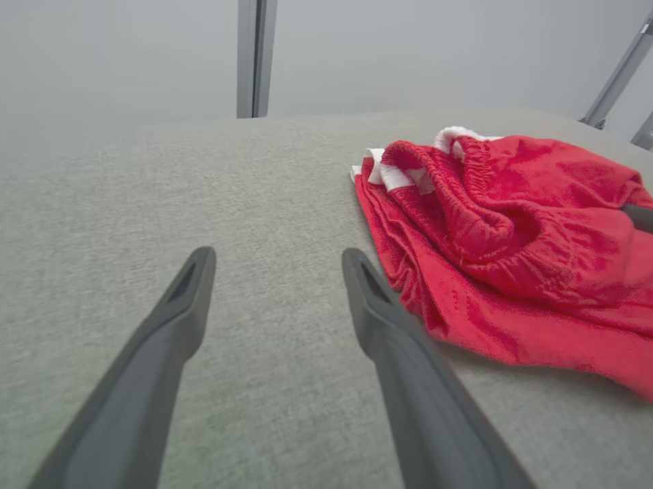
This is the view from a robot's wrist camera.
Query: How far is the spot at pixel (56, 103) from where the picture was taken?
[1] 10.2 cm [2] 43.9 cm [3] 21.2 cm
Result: 2
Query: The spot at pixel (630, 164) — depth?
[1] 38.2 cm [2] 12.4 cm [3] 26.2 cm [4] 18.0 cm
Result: 1
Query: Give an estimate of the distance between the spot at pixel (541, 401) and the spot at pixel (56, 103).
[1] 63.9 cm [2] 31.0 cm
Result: 1
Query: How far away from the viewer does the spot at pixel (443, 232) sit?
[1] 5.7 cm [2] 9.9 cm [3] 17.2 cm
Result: 3
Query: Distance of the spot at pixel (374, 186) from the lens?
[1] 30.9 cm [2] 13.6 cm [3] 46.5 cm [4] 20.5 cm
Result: 4
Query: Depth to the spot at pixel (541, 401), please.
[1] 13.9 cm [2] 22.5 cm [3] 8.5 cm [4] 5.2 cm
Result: 1
